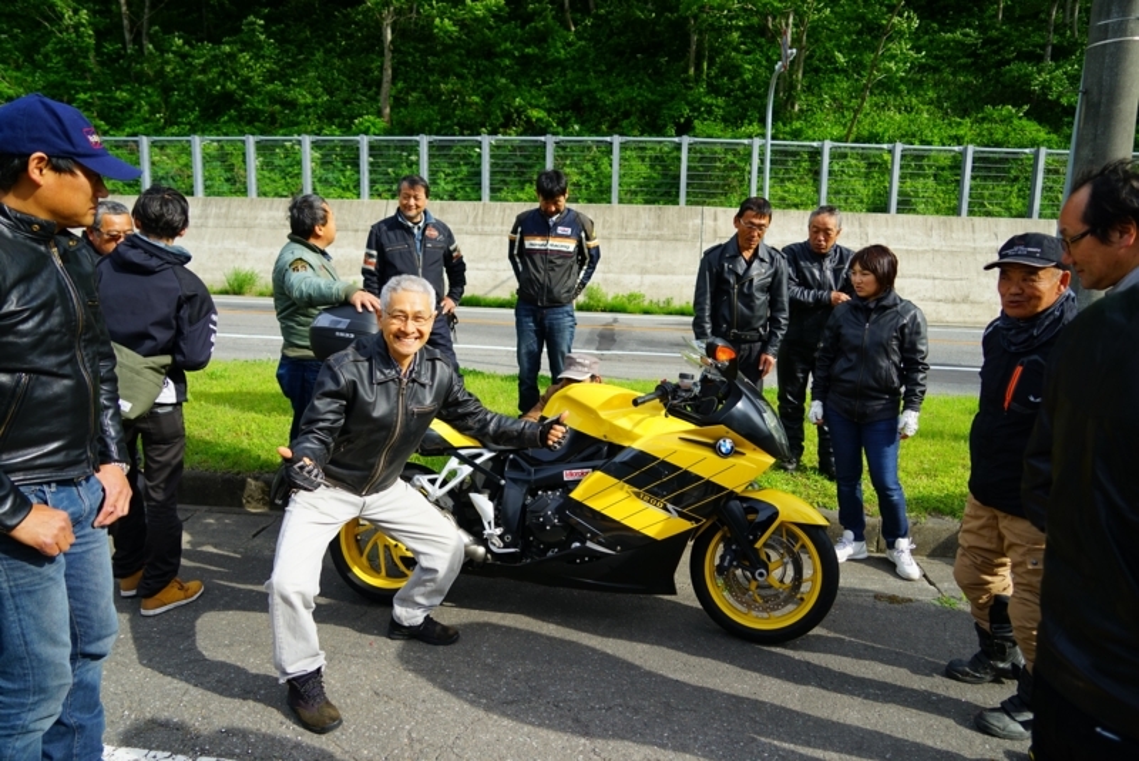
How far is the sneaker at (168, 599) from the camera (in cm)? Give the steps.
Edges: (140, 607), (203, 584)
Physical span across the line of sight ≈ 29.3 cm
Apparent span = sqrt((203 - 140)^2 + (607 - 584)^2) = 67 px
Focal length ≈ 760 px
Distance from the camera = focal length * physical span / apparent span = 760 * 29.3 / 67 = 332.4 cm
